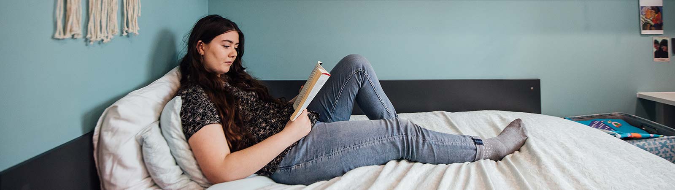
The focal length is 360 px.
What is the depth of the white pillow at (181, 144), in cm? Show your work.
Edges: (173, 97), (204, 187)
Actual size ≈ 25.7 cm
Size in the image = √((204 - 173)² + (187 - 97)²) = 95 px
Depth = focal length × actual size / size in the image = 360 × 25.7 / 95 = 97.4 cm
